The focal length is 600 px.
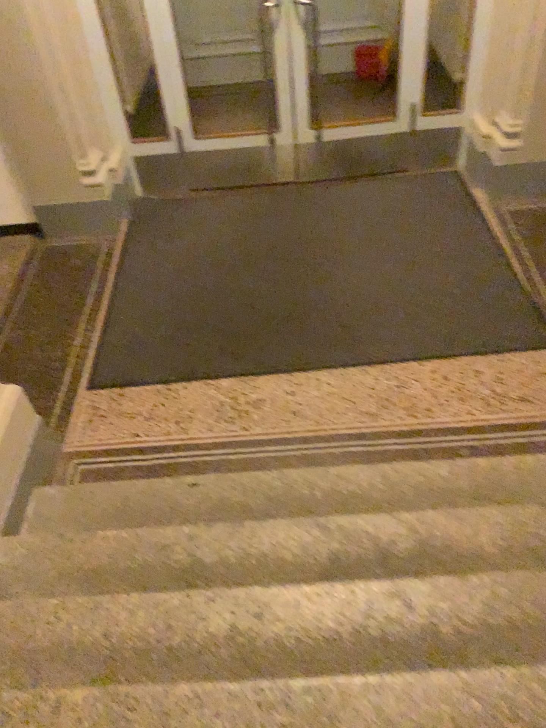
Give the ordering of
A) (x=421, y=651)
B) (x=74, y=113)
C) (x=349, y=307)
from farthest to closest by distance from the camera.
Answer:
1. (x=74, y=113)
2. (x=349, y=307)
3. (x=421, y=651)

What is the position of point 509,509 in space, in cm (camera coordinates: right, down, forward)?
(90, 58, 228)

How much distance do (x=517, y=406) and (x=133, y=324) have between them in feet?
7.16

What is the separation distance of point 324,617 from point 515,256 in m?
2.77

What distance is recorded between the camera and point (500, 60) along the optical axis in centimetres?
395

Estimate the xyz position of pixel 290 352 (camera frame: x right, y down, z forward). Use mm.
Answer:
(101, -20, 3316)

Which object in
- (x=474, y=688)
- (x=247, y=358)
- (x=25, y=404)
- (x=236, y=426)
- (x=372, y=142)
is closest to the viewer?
(x=474, y=688)

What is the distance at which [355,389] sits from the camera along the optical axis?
3084 mm

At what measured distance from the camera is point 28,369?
3391 millimetres

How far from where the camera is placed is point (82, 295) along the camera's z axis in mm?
3908

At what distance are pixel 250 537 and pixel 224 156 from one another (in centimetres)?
322

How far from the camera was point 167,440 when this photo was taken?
2.96 metres

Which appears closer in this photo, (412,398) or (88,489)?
(88,489)

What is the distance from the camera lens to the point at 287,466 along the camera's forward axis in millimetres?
2734

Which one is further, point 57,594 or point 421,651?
point 57,594

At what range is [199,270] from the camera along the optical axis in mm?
3979

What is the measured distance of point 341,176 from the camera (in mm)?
4633

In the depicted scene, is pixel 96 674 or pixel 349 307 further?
pixel 349 307

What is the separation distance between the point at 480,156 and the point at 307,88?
4.33ft

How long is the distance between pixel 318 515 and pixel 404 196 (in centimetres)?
283

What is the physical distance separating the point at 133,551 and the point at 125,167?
2961 mm

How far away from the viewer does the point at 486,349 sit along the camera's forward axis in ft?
10.4

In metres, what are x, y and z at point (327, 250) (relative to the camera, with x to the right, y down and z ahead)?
(0.37, -0.70, 4.00)
